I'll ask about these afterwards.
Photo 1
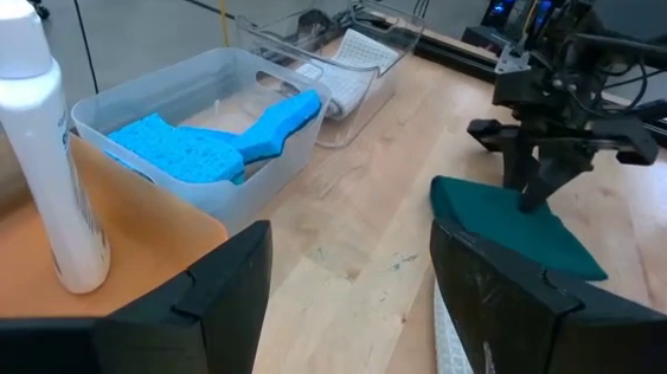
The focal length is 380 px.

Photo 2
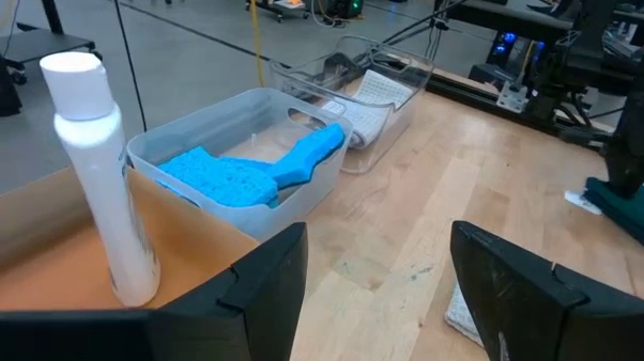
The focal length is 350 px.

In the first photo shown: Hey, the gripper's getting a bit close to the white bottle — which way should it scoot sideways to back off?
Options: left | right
right
